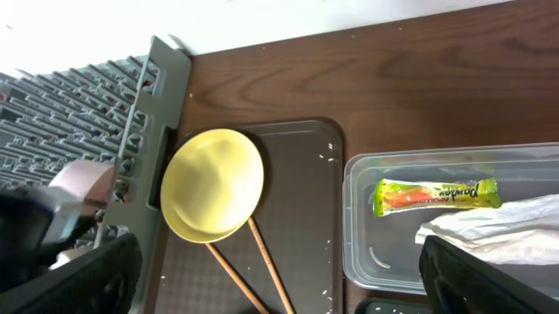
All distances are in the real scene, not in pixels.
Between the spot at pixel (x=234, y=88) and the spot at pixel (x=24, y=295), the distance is 49.2cm.
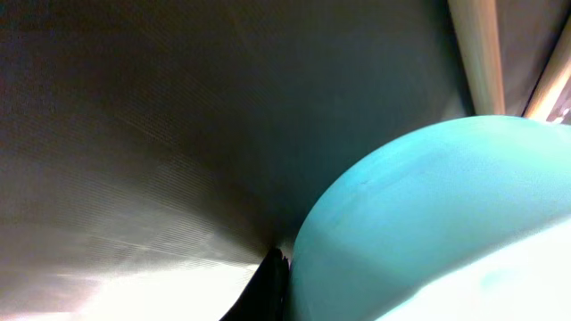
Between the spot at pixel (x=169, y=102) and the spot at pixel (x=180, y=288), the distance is 6.4cm.
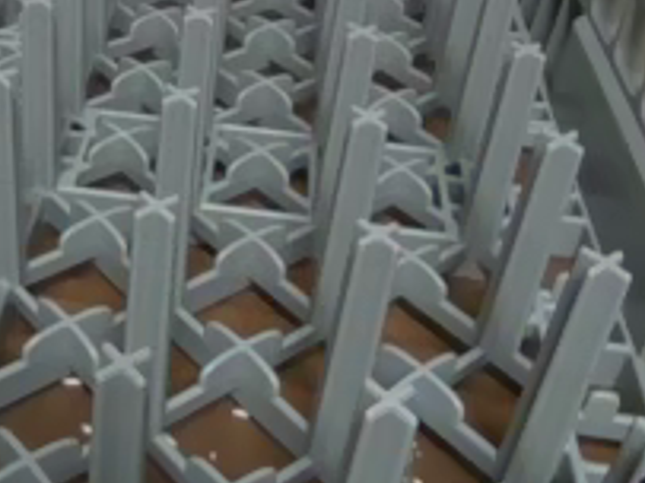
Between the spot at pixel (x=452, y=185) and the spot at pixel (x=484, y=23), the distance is 7.0cm.
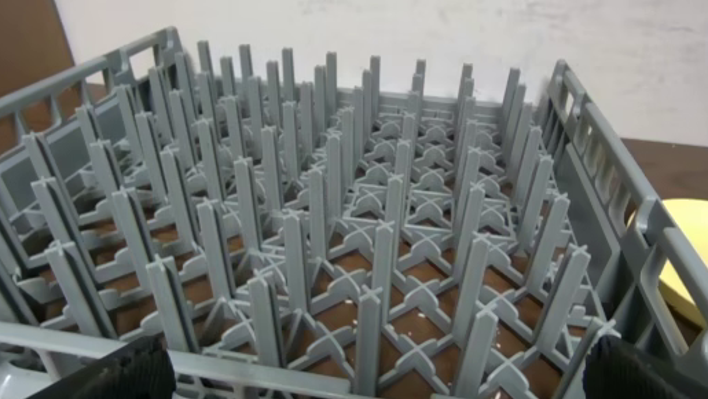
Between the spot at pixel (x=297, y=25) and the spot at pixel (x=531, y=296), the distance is 43.5cm.
